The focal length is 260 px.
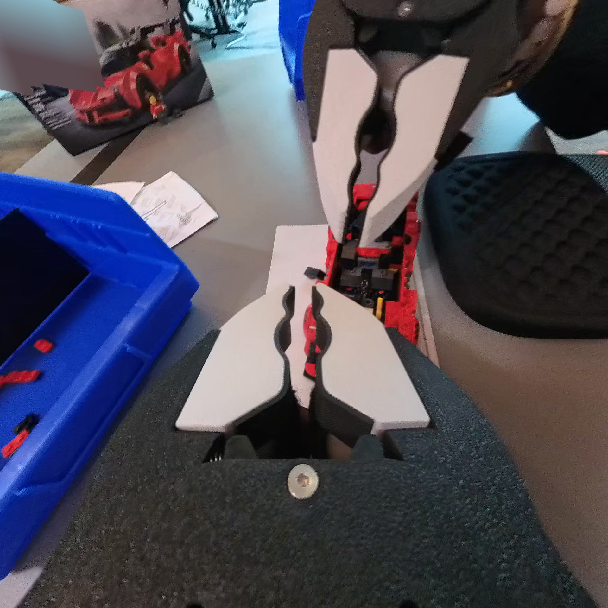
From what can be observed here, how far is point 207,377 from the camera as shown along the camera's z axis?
0.08m

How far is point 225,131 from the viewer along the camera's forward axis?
385 millimetres

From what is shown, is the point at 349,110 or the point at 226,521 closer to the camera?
the point at 226,521

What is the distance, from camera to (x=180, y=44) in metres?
0.39

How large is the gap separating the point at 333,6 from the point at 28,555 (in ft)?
1.11

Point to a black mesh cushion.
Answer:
(526,243)

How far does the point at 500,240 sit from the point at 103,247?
0.991 feet

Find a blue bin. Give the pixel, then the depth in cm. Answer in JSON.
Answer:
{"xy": [115, 296], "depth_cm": 24.1}

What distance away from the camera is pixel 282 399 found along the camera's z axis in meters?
0.07

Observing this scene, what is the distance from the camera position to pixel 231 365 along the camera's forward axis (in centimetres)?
8.0

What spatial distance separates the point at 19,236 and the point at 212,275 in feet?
0.49

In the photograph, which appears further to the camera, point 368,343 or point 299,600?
point 368,343

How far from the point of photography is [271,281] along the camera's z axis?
0.731 feet

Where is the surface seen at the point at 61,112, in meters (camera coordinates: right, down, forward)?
(-0.362, -0.286, 0.382)

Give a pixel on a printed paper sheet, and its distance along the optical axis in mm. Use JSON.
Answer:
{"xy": [174, 207], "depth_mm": 293}

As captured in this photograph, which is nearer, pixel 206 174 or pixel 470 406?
pixel 470 406

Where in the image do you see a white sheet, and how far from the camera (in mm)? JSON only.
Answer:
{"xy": [296, 250], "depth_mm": 238}

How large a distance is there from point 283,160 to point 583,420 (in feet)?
1.16

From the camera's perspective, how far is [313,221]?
0.26 m

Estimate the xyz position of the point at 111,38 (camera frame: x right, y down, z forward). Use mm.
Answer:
(-270, -372, 357)

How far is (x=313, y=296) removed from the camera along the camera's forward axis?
120mm
